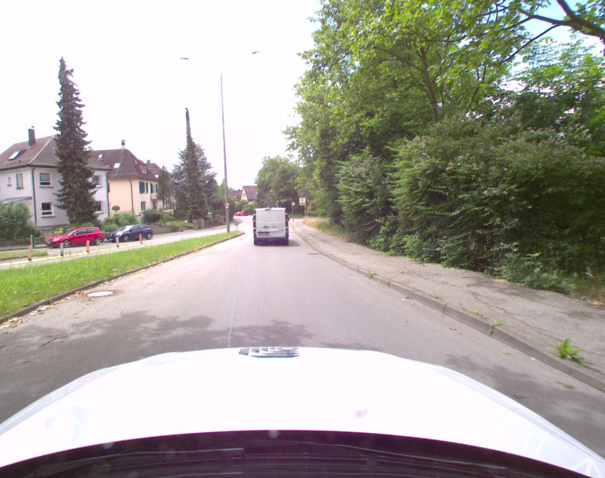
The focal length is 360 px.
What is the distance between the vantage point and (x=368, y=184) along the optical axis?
15091mm

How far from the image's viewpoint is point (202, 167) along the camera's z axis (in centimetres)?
6319

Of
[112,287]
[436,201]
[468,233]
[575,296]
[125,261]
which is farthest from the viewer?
[436,201]

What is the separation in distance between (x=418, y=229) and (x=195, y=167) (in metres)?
44.1

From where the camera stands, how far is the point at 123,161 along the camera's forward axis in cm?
5055

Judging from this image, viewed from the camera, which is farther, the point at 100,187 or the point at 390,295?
the point at 100,187

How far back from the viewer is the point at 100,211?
3758cm

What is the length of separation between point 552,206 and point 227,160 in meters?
23.4

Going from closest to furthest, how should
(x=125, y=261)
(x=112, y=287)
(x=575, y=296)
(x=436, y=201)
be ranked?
(x=575, y=296)
(x=112, y=287)
(x=125, y=261)
(x=436, y=201)

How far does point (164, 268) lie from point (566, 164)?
959cm

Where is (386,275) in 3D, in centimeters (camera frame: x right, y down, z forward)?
(181, 76, 842)

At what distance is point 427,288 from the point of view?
6.66 m

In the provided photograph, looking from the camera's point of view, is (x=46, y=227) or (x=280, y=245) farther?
(x=46, y=227)

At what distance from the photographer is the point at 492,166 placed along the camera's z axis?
8.15 meters

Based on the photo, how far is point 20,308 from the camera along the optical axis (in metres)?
5.40

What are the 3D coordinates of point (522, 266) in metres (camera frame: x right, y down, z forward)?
(4.01, 0.47, 7.32)

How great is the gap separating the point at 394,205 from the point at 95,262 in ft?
31.8

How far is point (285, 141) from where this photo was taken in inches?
1168

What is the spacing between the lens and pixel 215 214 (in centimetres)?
6441

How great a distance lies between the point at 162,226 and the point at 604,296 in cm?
4351

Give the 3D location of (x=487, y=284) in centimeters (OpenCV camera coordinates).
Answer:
(328, 78, 708)

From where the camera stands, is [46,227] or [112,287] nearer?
[112,287]

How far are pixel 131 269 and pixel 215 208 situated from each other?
5785 centimetres
